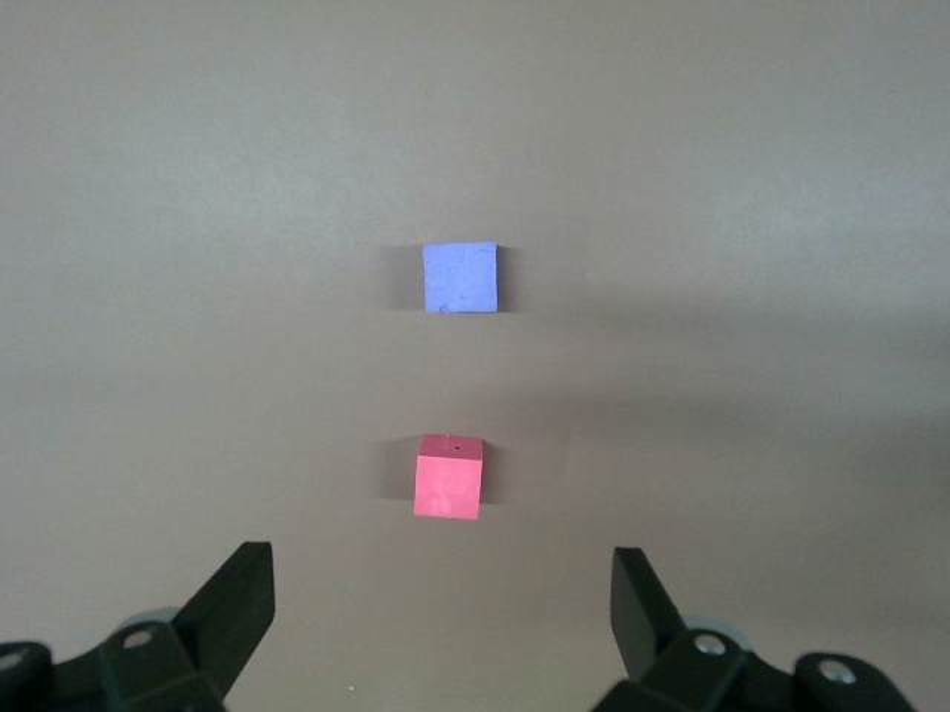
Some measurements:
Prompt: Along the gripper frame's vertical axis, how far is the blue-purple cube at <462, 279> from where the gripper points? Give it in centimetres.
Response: 10.4 up

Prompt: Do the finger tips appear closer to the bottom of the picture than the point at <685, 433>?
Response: yes

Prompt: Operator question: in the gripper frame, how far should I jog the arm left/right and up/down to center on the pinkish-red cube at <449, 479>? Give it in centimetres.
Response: 1.8 left; 7.7 down

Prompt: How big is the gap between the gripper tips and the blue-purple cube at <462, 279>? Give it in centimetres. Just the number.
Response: 35.2

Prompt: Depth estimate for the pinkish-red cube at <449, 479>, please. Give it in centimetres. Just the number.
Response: 52.8

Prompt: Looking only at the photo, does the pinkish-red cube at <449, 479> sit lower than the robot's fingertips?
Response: no

